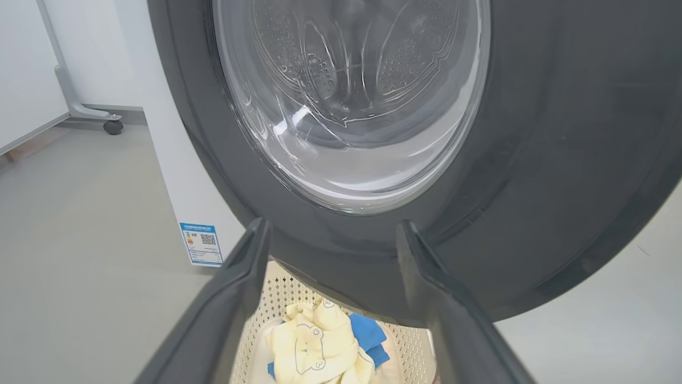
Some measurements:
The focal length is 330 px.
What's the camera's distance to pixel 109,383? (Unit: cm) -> 48.6cm
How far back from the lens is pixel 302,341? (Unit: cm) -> 46.0cm
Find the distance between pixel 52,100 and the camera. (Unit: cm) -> 102.4cm
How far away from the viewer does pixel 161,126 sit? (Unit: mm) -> 457mm
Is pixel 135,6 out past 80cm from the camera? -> no
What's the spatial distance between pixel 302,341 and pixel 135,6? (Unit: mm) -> 480mm
